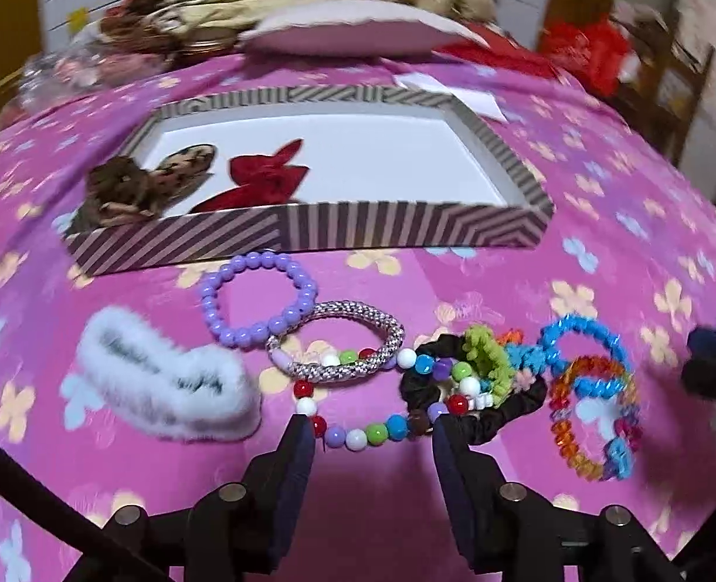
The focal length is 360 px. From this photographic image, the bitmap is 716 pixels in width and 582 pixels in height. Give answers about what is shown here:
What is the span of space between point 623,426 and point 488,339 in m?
0.103

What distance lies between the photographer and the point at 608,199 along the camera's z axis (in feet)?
1.072

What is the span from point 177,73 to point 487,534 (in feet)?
2.488

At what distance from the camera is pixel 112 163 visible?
20.5 cm

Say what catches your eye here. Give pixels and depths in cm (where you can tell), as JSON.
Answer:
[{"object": "black scrunchie", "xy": [492, 412], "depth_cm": 14.7}, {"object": "white furry scrunchie", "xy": [169, 383], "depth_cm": 11.6}, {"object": "striped box", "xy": [316, 224], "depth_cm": 20.3}, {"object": "bead string", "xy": [369, 436]}, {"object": "pillow", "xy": [351, 31], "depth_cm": 46.9}, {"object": "red bow", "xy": [269, 178], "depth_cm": 23.6}]

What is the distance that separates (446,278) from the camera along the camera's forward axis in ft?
0.710

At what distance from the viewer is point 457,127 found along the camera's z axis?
1.165ft

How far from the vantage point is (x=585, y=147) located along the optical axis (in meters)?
0.431

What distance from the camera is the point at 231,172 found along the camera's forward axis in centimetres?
26.2

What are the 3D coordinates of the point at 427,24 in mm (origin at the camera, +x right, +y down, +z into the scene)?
(107, -454, 478)

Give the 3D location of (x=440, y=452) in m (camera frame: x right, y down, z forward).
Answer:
(0.026, 0.051, 0.103)

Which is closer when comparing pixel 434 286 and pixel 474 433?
pixel 474 433

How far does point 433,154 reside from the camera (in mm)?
321

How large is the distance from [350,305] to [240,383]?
0.260 ft

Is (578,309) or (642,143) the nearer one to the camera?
(578,309)

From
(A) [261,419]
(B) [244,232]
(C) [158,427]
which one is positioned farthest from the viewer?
(B) [244,232]

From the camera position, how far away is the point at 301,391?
15.7 centimetres

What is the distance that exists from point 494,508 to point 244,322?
0.502 feet
